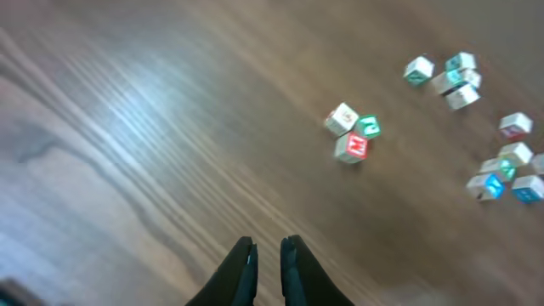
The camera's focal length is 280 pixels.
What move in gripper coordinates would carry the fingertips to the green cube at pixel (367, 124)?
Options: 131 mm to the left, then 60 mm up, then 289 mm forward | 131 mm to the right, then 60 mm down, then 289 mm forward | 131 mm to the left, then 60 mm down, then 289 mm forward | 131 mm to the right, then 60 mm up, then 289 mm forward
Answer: 131 mm to the right, then 60 mm down, then 289 mm forward
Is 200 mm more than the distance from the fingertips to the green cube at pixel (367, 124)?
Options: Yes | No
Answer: No
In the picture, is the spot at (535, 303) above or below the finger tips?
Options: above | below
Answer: below
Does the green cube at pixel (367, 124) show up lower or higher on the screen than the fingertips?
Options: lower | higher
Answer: higher
